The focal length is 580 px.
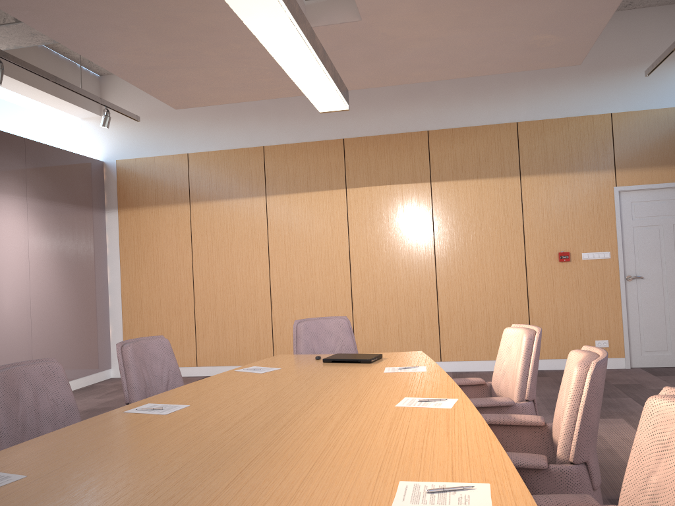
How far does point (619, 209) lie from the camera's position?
22.7 ft

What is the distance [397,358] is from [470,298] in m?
3.80

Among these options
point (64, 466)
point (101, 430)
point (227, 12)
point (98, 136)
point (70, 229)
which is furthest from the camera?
point (98, 136)

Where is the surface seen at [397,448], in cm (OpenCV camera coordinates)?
(19, 61, 183)

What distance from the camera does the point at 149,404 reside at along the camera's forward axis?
268cm

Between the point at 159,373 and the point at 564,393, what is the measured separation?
248 centimetres

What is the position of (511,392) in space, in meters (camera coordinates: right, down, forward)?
(0.96, 0.77, 3.23)

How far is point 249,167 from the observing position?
7.83 meters

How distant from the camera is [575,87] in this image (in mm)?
7076

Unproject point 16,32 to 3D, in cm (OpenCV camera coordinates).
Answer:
(-307, -211, 558)

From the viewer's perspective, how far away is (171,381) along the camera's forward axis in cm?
381

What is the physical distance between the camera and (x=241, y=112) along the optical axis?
788 centimetres

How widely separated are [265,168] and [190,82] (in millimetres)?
2551

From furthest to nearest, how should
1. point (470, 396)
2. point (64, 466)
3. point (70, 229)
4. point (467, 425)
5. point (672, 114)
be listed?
1. point (70, 229)
2. point (672, 114)
3. point (470, 396)
4. point (467, 425)
5. point (64, 466)

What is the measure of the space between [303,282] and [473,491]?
246 inches

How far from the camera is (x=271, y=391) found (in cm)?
285

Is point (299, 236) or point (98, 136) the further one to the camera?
point (98, 136)

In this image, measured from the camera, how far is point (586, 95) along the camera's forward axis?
23.1ft

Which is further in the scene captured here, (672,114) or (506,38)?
(672,114)

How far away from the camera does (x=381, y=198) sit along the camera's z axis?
748 cm

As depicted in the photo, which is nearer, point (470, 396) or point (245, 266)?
point (470, 396)

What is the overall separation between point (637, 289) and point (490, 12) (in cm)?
430

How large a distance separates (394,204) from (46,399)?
5.25 metres
